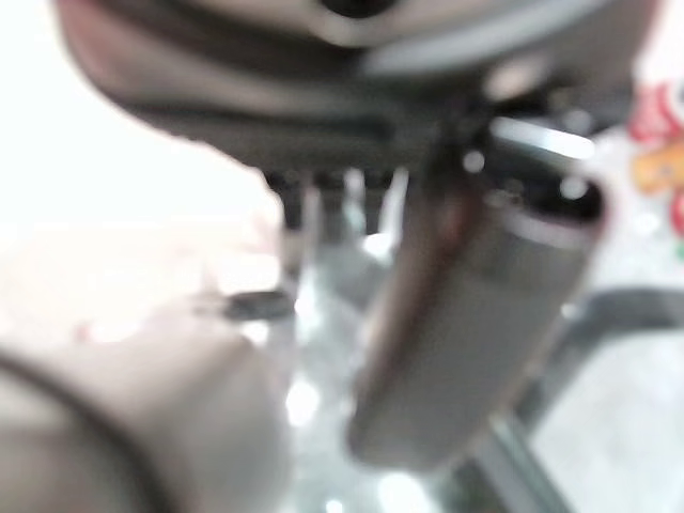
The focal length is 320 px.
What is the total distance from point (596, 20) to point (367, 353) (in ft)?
0.26

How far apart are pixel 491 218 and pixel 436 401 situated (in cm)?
4.6

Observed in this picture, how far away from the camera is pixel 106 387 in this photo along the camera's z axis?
0.14m

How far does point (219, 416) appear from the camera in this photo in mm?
169

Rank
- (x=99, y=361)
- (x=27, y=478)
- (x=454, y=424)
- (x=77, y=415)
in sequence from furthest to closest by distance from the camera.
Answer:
(x=99, y=361) > (x=77, y=415) > (x=27, y=478) > (x=454, y=424)

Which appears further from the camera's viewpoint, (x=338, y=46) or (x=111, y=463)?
(x=111, y=463)

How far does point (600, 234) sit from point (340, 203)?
0.390 feet

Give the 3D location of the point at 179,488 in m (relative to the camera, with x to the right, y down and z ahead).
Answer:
(-0.072, 0.089, 0.131)

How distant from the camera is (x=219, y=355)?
200 millimetres

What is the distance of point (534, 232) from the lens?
0.04 m

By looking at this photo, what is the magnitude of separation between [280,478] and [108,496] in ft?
0.29

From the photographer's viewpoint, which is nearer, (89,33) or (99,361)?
(89,33)

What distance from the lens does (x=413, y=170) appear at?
0.07 metres

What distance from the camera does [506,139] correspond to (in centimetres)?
5.1

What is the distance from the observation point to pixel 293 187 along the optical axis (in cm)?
11.9

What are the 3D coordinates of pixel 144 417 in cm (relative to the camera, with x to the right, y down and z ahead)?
(-9.2, 6.4, 14.1)

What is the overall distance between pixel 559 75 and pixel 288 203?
0.10 metres

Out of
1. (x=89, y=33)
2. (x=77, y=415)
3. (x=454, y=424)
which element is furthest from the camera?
(x=77, y=415)

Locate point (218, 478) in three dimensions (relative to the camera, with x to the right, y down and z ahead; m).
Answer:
(-0.063, 0.096, 0.149)

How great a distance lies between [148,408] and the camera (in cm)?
14.7

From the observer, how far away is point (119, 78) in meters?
0.05

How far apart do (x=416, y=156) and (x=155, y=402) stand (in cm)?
16.2
